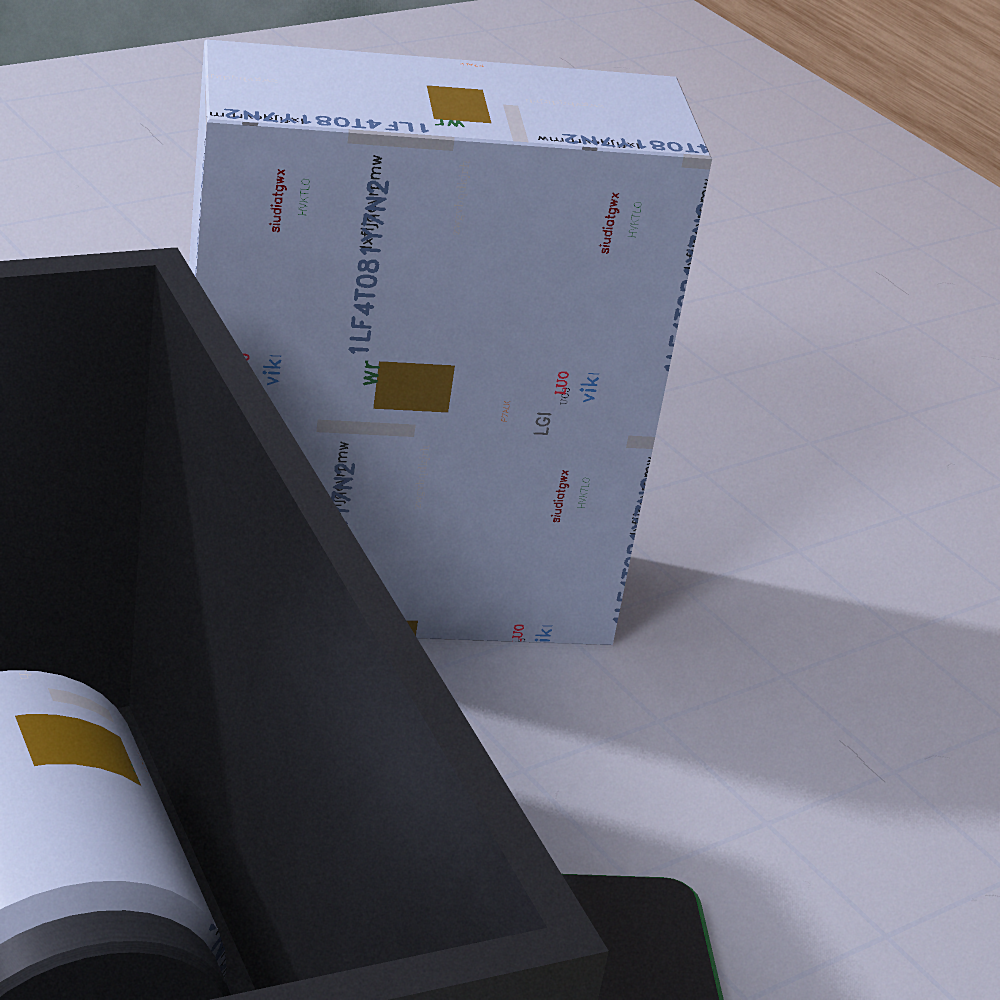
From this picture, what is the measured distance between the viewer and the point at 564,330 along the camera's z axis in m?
0.760

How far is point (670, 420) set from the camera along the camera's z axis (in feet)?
3.198

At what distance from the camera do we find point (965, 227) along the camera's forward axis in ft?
3.841

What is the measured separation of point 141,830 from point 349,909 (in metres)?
0.062

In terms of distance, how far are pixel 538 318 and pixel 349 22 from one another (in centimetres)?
57.3

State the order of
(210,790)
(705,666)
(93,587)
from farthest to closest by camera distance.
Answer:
(705,666) → (93,587) → (210,790)

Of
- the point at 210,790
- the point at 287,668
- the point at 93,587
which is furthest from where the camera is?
the point at 93,587

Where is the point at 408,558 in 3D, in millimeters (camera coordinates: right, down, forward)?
(-32, 20, 805)

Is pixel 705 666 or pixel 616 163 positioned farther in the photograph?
pixel 705 666

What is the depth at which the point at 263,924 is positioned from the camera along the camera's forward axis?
0.657 meters

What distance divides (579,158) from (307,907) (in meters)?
0.253

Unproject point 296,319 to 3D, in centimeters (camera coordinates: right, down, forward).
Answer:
(-6.6, -5.8, 74.5)

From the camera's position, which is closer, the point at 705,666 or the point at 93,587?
the point at 93,587

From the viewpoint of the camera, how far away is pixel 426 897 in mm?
533

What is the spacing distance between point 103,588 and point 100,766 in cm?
12.5

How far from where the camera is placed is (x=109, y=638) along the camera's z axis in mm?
750

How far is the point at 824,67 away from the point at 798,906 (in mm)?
684

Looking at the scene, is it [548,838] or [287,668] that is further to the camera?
[548,838]

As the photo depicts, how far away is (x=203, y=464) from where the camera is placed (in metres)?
0.657

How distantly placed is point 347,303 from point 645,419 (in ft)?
0.367

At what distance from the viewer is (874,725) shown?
82.0 cm

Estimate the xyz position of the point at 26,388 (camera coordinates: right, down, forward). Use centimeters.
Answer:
(-14.0, -3.3, 68.3)

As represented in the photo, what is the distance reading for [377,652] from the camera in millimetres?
544
